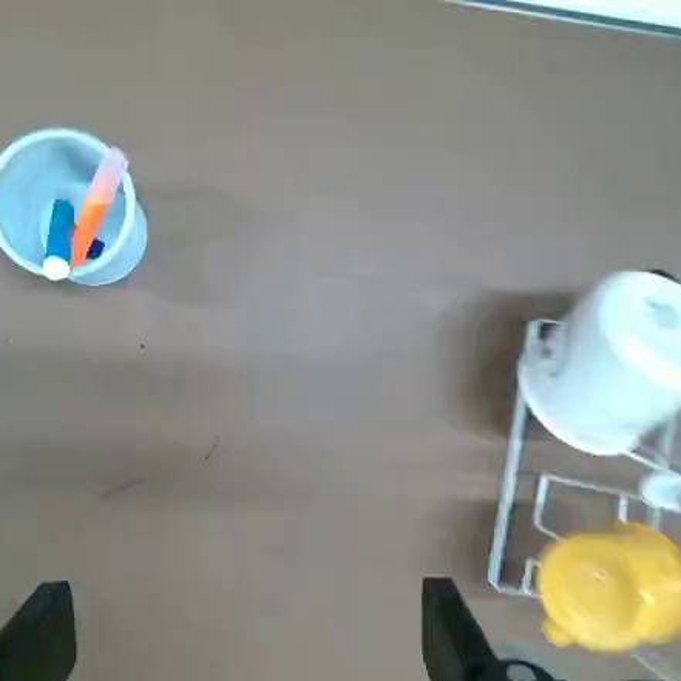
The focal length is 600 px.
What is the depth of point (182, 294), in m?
0.472
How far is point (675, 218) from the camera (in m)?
0.499
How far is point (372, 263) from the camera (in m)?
0.482
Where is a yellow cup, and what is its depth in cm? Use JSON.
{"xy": [618, 590], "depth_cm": 34.3}
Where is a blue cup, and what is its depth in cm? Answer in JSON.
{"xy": [48, 166], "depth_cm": 39.5}
